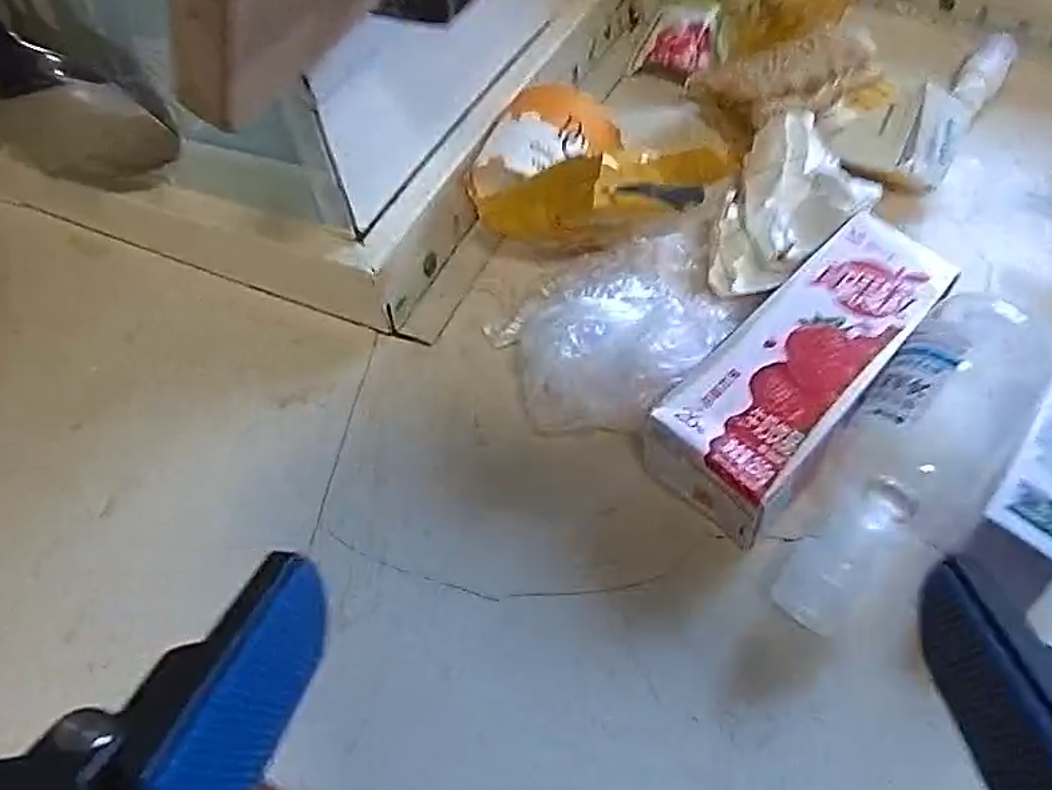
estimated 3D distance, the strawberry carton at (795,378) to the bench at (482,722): 16 cm
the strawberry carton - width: 5 cm
